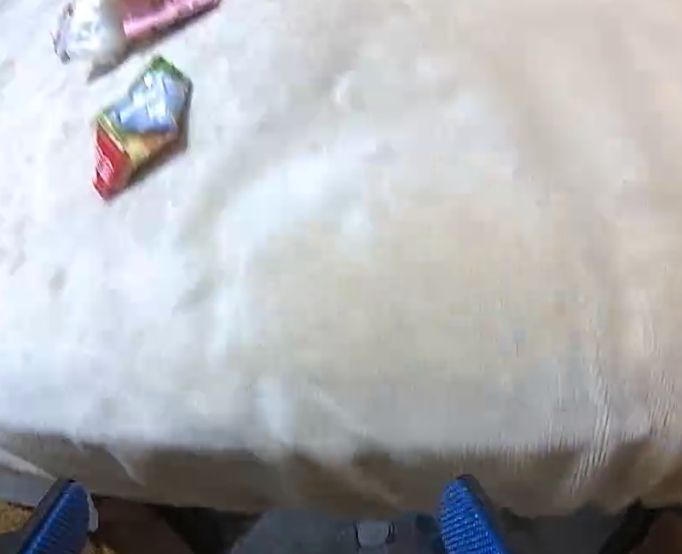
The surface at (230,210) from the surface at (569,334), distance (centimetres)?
13.6 cm

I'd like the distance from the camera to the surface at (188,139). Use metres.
0.235 m

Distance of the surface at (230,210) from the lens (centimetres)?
20.8 cm

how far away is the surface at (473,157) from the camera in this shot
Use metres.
0.180 m

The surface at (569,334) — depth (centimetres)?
14.6 cm

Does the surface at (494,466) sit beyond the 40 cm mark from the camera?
No

